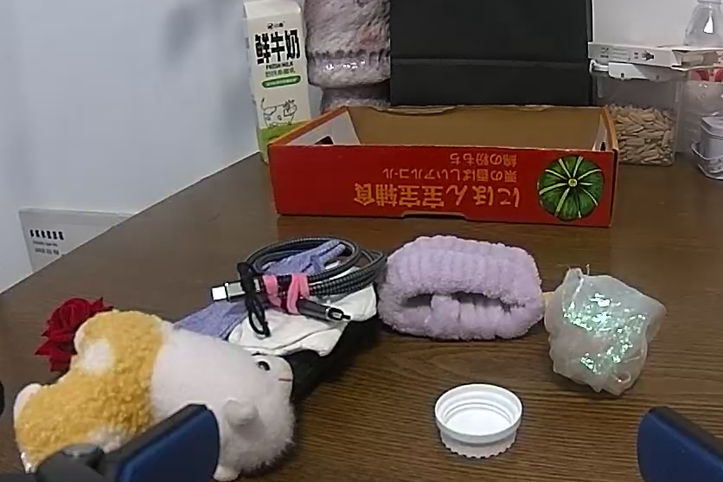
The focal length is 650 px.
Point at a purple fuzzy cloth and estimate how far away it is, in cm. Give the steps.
Pixel: (445, 285)
Opposite edges: (380, 287), (540, 287)
Span in the image = 540 - 380 = 160 px
Actual span ≈ 9.7 cm
Depth = focal length * actual span / span in the image = 650 * 9.7 / 160 = 39.4 cm
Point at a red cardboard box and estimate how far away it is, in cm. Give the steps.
Pixel: (479, 163)
Opposite edges: (269, 161), (615, 167)
Span in the image = sqrt((615 - 269)^2 + (167 - 161)^2) = 346 px
Actual span ≈ 32.2 cm
Depth = focal length * actual span / span in the image = 650 * 32.2 / 346 = 60.5 cm
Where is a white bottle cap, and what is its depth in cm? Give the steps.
Pixel: (479, 418)
Opposite edges: (436, 420), (520, 420)
Span in the image = 520 - 436 = 84 px
Actual span ≈ 3.9 cm
Depth = focal length * actual span / span in the image = 650 * 3.9 / 84 = 30.2 cm
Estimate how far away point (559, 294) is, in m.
0.323
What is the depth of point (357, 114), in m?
0.804
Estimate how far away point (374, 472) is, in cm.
28.7
